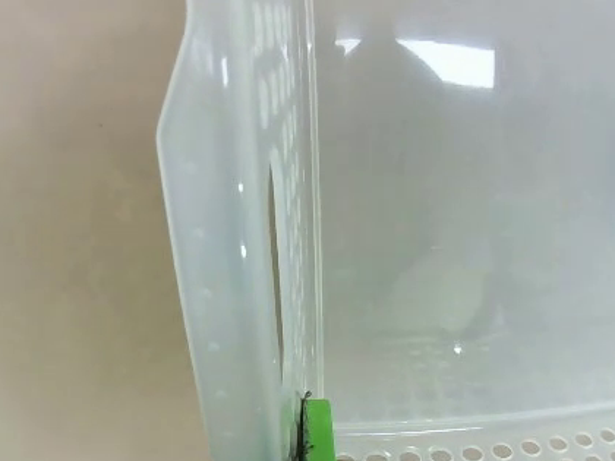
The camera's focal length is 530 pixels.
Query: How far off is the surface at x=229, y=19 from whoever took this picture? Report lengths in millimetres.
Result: Close to 70 mm.
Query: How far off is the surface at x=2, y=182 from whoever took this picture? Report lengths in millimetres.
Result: Close to 181 mm.
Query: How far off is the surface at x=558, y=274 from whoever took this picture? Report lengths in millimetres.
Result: Close to 183 mm.
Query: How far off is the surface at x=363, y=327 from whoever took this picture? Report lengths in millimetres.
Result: Close to 190 mm.
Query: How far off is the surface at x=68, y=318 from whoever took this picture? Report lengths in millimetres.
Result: Close to 204 mm.
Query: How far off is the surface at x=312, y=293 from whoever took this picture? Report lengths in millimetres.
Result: Close to 180 mm.
